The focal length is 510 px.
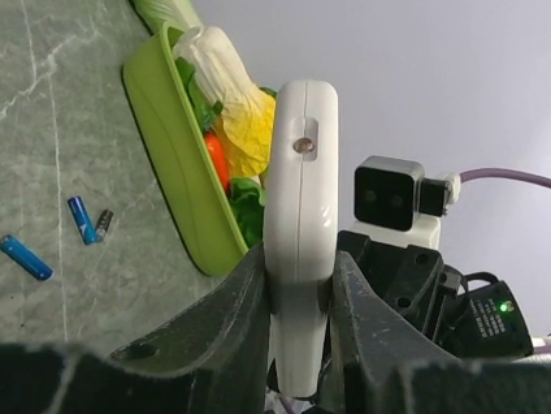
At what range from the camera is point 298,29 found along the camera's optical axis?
885mm

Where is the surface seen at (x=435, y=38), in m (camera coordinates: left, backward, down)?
(-0.271, -0.832, -0.285)

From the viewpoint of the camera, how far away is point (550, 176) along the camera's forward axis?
0.797 m

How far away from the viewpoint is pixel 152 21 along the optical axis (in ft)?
2.606

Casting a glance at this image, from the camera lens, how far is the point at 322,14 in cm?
87.5

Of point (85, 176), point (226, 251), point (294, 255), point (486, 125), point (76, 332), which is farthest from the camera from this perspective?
point (486, 125)

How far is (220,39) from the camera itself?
61.6 centimetres

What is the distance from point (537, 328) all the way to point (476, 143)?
32.7 cm

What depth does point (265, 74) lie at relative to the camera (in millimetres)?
897

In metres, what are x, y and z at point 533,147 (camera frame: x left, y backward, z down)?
(-0.427, -0.801, -0.098)

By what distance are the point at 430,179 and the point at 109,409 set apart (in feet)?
1.023

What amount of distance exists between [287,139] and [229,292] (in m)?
0.040

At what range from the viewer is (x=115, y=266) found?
1.616 feet

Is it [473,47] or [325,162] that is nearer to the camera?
[325,162]

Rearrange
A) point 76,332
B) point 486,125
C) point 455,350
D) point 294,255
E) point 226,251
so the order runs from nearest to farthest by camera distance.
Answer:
point 294,255, point 455,350, point 76,332, point 226,251, point 486,125

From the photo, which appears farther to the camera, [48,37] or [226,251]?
[226,251]

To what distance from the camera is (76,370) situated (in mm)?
36

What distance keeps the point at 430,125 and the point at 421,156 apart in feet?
0.178

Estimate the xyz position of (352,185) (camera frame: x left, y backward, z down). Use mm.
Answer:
(-133, -860, -37)

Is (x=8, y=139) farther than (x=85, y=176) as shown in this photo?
No

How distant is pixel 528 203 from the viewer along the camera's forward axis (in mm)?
813

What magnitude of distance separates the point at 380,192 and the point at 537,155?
607 millimetres
